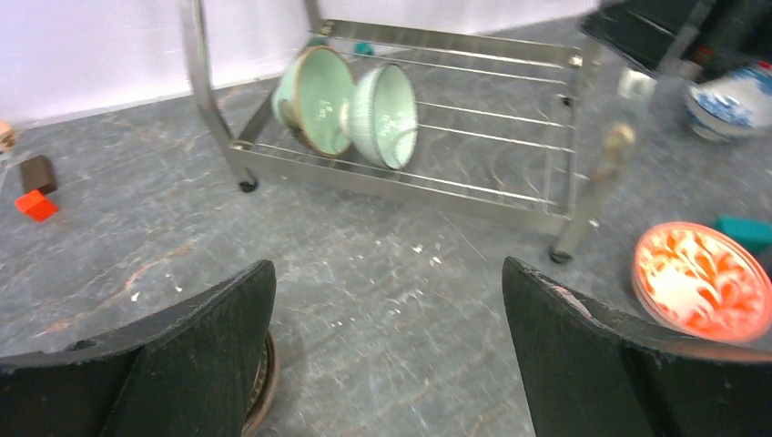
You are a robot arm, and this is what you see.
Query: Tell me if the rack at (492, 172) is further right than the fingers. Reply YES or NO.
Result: YES
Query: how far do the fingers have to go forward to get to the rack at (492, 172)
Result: About 28.1 centimeters.
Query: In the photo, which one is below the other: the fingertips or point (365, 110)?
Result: In the photo, the fingertips are below point (365, 110).
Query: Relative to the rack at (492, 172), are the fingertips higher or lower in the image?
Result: The fingertips are lower in the image.
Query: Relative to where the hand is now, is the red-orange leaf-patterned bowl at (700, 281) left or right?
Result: Right, I think.
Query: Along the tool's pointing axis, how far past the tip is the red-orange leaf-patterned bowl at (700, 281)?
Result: Roughly 11.8 centimeters.
